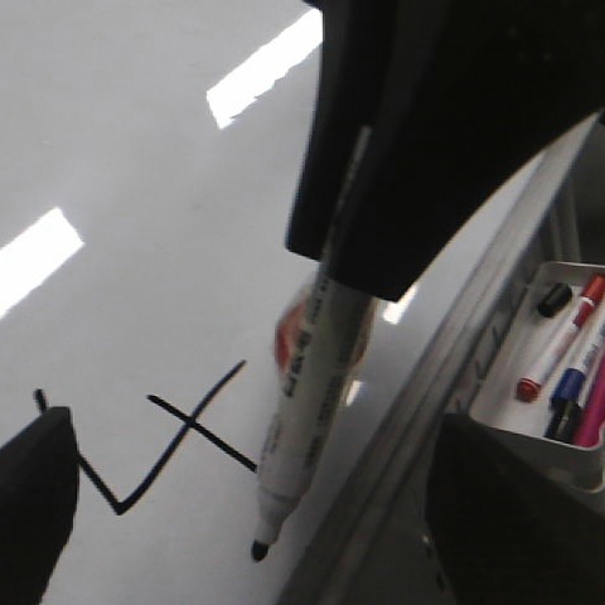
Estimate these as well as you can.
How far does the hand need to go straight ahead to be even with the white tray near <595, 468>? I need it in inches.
Moving straight along its axis, the tool tip reaches the level of the white tray near <595, 468> after 9.2 inches.
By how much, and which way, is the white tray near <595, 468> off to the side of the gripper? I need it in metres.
The lateral shift required before the jaws line up with the white tray near <595, 468> is 0.222 metres right.
